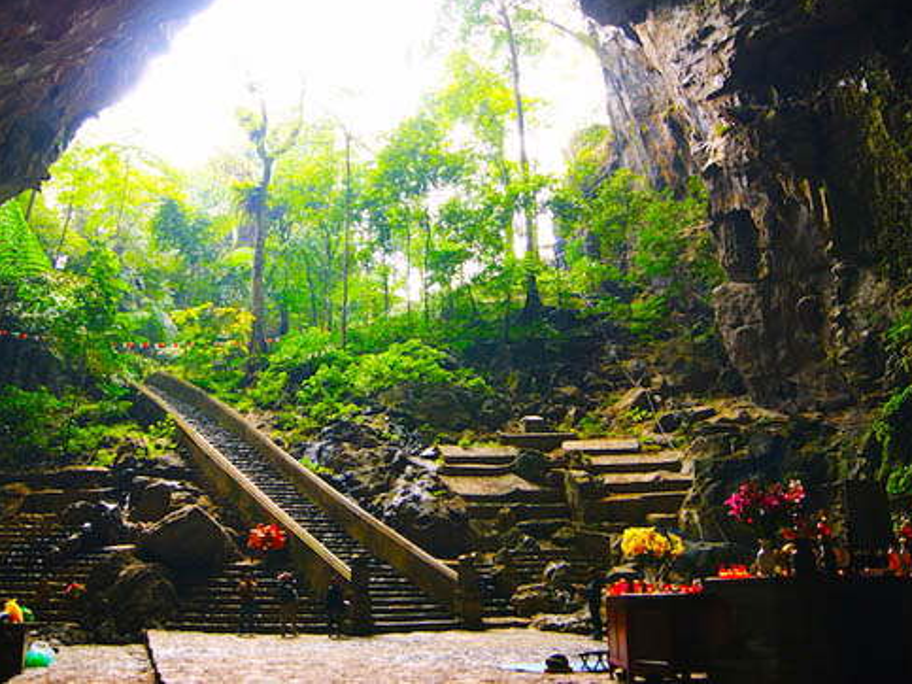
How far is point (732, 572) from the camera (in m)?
6.98
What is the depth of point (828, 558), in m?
6.28
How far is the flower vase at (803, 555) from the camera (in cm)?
614.8
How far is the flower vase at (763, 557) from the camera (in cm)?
687.9
